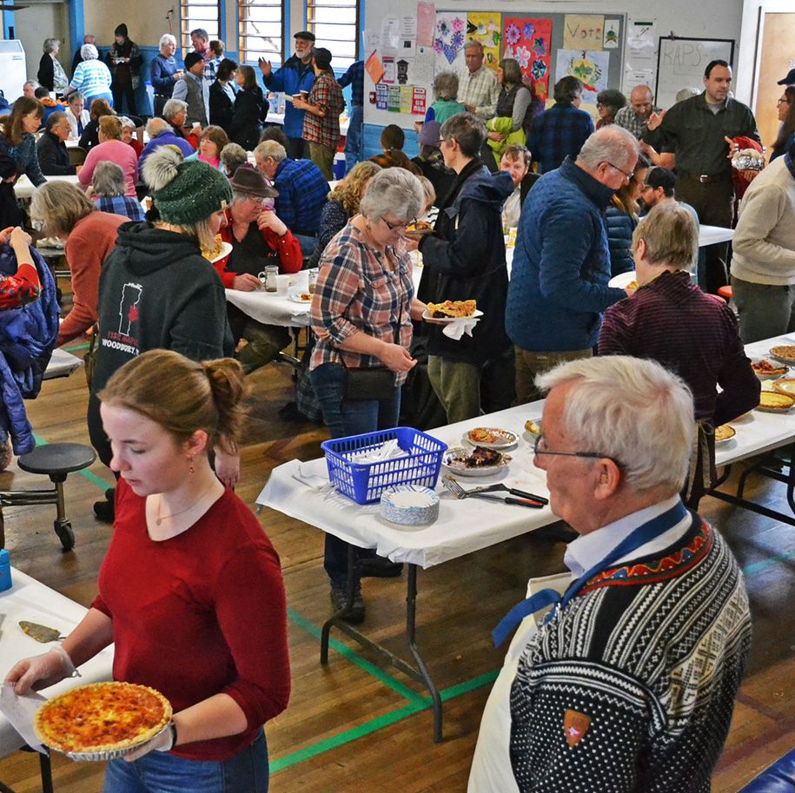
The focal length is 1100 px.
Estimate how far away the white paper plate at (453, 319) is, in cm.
419.9
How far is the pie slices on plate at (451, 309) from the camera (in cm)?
428.1
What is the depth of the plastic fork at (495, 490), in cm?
333.4
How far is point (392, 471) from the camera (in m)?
3.270
